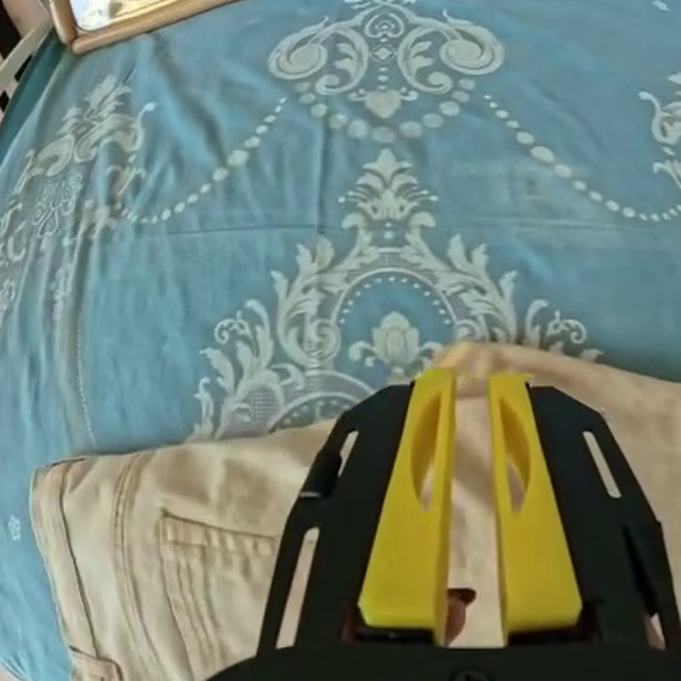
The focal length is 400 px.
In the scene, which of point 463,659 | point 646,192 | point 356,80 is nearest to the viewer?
point 463,659

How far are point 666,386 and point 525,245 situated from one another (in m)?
0.196

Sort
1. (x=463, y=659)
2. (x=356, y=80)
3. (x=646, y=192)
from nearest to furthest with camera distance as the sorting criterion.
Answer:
(x=463, y=659) < (x=646, y=192) < (x=356, y=80)

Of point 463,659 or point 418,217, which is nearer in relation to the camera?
point 463,659

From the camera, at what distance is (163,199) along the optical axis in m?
0.478

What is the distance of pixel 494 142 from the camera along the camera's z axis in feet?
1.317

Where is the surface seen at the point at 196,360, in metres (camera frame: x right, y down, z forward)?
(-0.148, 0.017, 0.405)

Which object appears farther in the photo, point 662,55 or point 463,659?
point 662,55

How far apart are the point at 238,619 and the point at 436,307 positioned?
330 millimetres

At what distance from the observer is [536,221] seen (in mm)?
366

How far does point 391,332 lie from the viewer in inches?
14.47

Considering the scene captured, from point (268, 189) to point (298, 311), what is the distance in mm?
156

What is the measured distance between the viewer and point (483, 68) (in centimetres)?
43.8

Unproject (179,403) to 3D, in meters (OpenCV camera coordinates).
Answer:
(-0.166, 0.058, 0.397)

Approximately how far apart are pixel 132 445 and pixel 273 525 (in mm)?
201

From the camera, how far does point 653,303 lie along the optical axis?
1.031 feet

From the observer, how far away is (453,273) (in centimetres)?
37.0

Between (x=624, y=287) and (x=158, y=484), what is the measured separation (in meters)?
0.487

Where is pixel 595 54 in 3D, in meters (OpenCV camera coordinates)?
(0.321, -0.435, 0.413)

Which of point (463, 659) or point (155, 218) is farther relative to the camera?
point (155, 218)

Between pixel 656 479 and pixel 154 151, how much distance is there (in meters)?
0.704

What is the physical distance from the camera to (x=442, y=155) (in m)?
0.409

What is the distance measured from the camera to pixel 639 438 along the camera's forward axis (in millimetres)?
266
